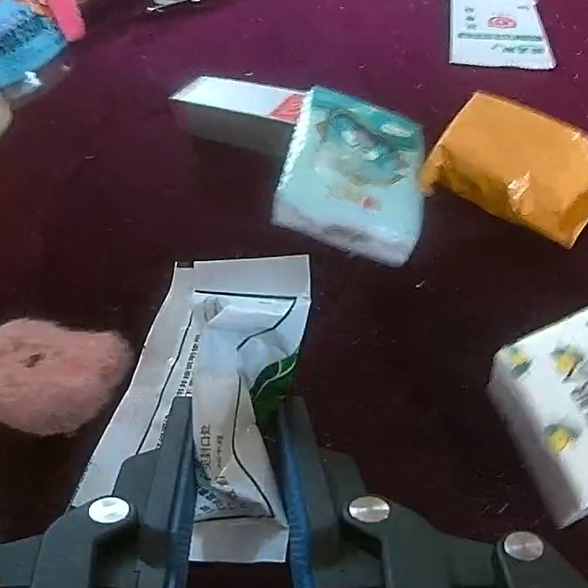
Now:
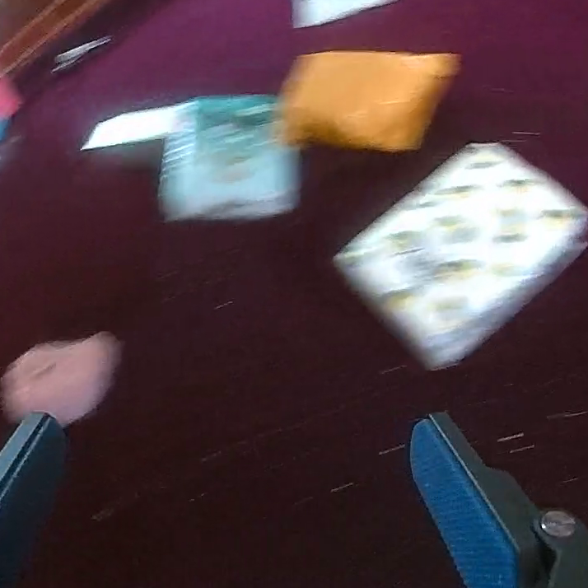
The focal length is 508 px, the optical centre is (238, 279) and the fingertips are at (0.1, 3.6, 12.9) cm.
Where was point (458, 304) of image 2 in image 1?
out of view
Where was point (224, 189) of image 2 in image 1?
[344, 210]
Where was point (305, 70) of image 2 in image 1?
[471, 109]
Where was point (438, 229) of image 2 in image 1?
out of view
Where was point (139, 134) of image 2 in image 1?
[240, 107]
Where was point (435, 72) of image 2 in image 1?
out of view
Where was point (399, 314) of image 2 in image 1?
[557, 456]
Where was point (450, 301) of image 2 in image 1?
out of view
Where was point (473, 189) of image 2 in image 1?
out of view
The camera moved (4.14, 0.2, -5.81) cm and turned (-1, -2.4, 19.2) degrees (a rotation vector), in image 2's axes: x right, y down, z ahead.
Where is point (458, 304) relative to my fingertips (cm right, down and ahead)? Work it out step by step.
Match in image 1: out of view, so can't triangulate
Estimated depth: about 15.2 cm
Right of the camera: about 7.1 cm
Down from the camera: about 0.8 cm
Offset = (right, down, depth) - fingertips = (7.1, 0.8, 15.2) - (0.1, 3.6, 12.9) = (7.0, -2.8, 2.3) cm
Would the fingertips close on that exact spot? no
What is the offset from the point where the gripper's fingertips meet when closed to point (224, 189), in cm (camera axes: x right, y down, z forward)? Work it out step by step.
Match in image 1: (344, 210)
Lens distortion: small
With the camera's turn undone = (344, 210) rotated by (1, 2.4, -19.2) degrees = (336, 165)
Parallax in x = 336 - 224 = 112 px
Pixels from centre = 336 - 238 = 98 px
Depth = (focal length * move right - pixels from centre * move ahead) / parallax = (508 * 4.14 - 98 * (-5.81)) / 112 = (2103.12 - (-569.38)) / 112 = 2672.5 / 112 = 23.9 cm
Right of the camera = (x - centre x) * depth / focal length = (224 - 238) * 23.9 / 508 = -0.7 cm
Down from the camera = (y - centre y) * depth / focal length = (189 - 279) * 23.9 / 508 = -4.2 cm
Offset = (right, down, depth) - fingertips = (-0.7, -4.2, 23.9) - (0.1, 3.6, 12.9) = (-0.8, -7.8, 11.0) cm
Would the fingertips close on that exact spot? no
